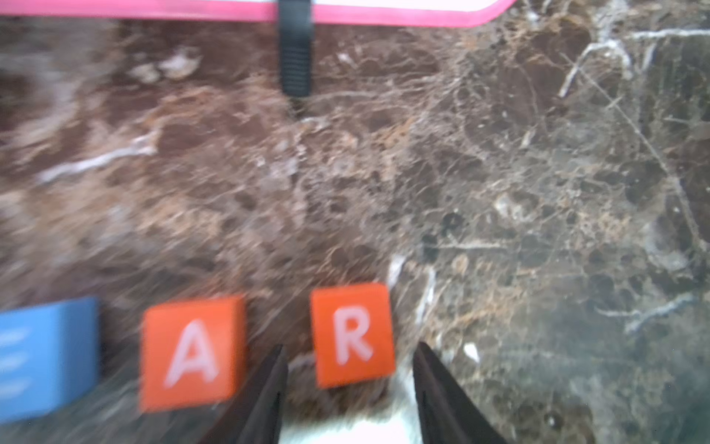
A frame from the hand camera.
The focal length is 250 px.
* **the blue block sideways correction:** 9 cm left
